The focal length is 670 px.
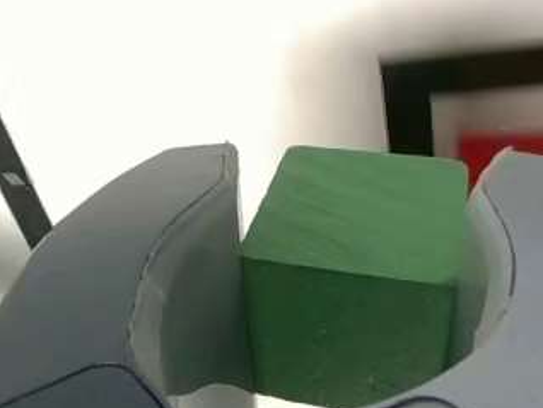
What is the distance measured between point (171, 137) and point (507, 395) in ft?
0.790

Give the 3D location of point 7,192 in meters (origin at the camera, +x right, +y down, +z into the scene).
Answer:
(-0.131, -0.006, 0.325)

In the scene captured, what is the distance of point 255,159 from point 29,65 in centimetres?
10.4

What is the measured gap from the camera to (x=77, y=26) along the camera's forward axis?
26.6 centimetres

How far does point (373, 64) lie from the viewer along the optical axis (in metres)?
0.254

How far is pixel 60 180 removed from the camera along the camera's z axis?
0.314 metres

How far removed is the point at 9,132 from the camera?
303mm

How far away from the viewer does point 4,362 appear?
0.249ft

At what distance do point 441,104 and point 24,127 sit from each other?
0.182 meters

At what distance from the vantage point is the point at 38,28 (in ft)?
0.881

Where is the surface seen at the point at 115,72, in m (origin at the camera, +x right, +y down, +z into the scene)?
(-0.065, -0.055, 0.275)

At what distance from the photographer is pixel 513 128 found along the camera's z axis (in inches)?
10.21

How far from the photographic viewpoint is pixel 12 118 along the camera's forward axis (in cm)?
29.8

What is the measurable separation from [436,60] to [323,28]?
43 millimetres

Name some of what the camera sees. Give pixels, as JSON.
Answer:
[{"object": "green cube", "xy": [356, 272]}, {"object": "red cube", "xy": [485, 149]}]
